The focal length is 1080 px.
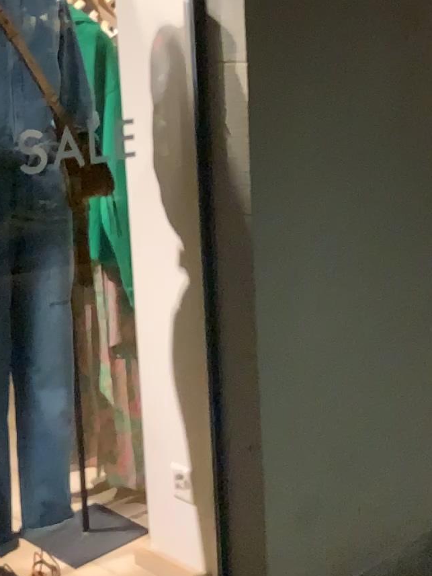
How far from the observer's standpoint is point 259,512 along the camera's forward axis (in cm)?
248

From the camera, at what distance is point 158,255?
2.50 m

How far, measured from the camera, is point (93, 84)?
2.36 m

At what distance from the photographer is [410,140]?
262 cm

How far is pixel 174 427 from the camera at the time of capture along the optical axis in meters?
2.61

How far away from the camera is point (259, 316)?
236cm

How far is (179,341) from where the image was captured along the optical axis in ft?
8.33

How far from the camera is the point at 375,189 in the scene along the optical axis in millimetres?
2561

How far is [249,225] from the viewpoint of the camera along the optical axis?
7.52ft
